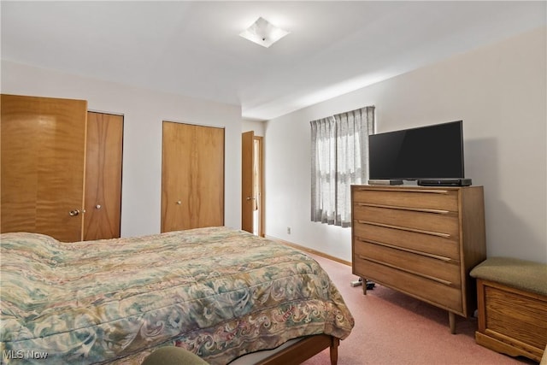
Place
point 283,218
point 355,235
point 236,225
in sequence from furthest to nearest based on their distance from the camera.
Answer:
point 283,218 > point 236,225 > point 355,235

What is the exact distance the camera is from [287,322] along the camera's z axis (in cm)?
138

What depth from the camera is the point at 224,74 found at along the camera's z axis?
117 inches

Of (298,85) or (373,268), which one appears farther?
(298,85)

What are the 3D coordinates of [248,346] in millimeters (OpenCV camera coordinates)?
(-123, 799, 1247)

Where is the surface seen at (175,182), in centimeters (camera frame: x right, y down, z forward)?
(-139, 0, 363)

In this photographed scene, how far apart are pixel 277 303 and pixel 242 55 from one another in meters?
2.24

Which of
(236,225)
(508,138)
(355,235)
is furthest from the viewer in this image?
(236,225)

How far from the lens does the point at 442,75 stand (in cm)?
269

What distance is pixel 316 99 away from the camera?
158 inches

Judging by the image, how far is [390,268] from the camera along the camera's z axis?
2.52 m

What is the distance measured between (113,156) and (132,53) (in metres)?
1.35

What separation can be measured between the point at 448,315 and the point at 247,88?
3324 mm

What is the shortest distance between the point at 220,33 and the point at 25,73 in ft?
7.44

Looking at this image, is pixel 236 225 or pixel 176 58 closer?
pixel 176 58

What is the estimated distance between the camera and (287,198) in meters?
4.95

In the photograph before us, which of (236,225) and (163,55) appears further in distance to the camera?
(236,225)

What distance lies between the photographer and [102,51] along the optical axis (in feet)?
7.95

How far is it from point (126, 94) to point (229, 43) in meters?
1.78

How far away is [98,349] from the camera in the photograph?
0.91 meters

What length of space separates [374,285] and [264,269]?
7.02 feet

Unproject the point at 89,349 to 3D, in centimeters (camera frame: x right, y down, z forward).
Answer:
(-65, 58, 90)

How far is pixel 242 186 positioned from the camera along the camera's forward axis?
457cm
